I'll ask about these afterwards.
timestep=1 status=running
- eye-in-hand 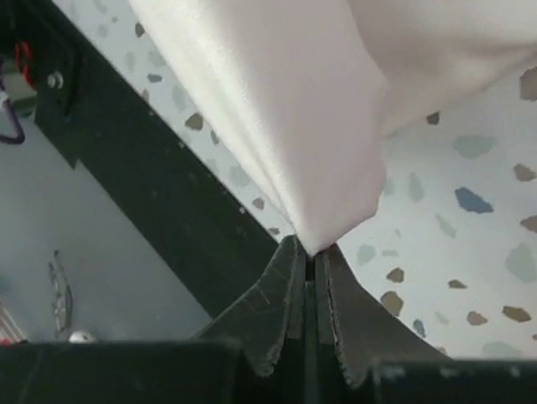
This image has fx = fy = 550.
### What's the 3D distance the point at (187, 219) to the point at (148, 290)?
Approx. 11.5cm.

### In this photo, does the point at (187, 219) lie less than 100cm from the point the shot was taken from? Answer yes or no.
Yes.

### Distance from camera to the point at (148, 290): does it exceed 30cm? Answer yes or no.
Yes.

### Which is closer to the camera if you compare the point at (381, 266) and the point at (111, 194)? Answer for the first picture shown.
The point at (381, 266).

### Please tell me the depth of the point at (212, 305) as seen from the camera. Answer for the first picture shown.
Approx. 43.8cm.

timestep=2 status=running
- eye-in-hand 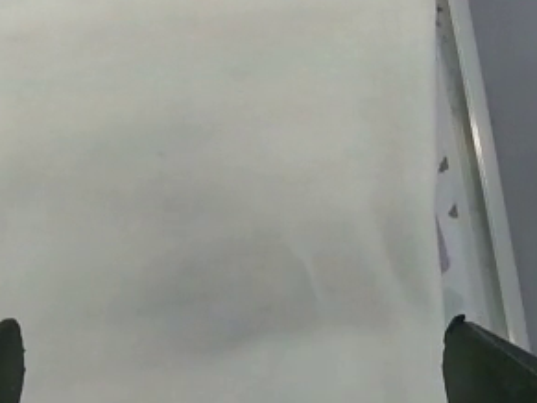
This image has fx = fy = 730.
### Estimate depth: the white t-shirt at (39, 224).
Approx. 21.3cm.

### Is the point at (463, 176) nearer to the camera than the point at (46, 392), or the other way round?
The point at (46, 392).

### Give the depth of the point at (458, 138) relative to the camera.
Approx. 34.2cm.

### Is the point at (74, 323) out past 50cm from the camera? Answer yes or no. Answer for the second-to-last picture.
Yes.

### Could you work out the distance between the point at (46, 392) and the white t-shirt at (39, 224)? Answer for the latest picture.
Approx. 5.1cm.

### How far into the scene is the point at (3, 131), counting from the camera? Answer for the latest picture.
Approx. 20.6cm.

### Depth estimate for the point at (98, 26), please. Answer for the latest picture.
Approx. 21.2cm.

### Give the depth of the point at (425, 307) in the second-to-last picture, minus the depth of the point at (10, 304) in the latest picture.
9.2cm.

